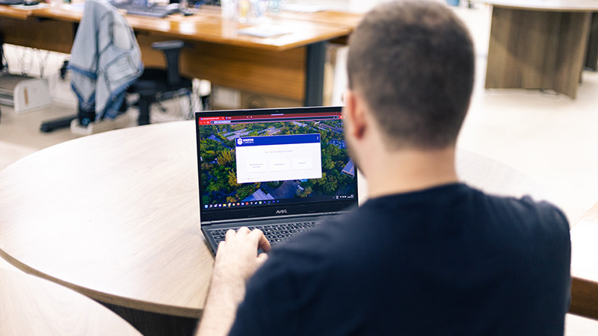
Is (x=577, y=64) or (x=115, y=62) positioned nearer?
(x=115, y=62)

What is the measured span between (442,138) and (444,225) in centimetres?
10

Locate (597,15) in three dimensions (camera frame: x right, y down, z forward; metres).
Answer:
(2.85, -1.46, 5.77)

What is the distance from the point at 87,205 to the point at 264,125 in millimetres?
449

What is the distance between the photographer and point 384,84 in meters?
0.69

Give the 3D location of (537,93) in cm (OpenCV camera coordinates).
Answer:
(221, -69, 562)

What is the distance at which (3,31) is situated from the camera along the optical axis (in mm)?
4695

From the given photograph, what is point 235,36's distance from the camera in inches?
132

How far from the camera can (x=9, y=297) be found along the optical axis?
3.48ft

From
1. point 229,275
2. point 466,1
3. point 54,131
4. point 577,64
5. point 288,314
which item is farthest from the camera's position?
point 466,1

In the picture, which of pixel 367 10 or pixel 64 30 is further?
pixel 64 30

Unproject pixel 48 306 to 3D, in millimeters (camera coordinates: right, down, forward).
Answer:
(-425, 235, 1026)

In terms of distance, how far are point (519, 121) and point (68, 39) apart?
3.46 m

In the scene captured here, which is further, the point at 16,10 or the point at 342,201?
the point at 16,10

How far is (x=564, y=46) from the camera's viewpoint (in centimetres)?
546

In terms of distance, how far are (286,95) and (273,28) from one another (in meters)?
0.46

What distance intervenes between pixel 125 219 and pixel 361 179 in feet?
2.03

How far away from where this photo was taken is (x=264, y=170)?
1354 mm

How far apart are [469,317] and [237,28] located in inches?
127

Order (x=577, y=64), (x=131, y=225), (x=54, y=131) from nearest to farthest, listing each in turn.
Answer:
(x=131, y=225) < (x=54, y=131) < (x=577, y=64)

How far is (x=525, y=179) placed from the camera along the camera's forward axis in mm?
1648

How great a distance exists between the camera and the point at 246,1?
12.8 ft

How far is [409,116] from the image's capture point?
2.25 ft
